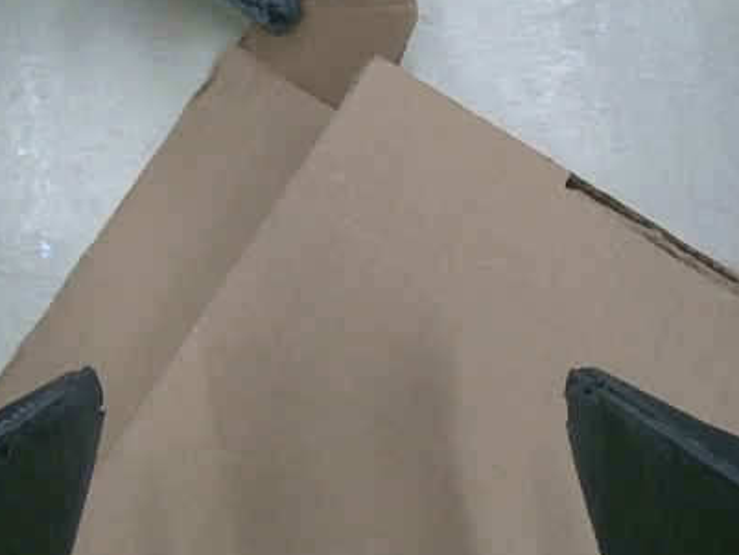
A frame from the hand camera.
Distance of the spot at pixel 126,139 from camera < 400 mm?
Yes.

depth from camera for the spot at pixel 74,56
276 mm.

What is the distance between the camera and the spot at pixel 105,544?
197 mm.

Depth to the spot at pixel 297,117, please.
274 mm.

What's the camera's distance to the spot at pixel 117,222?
269 mm.

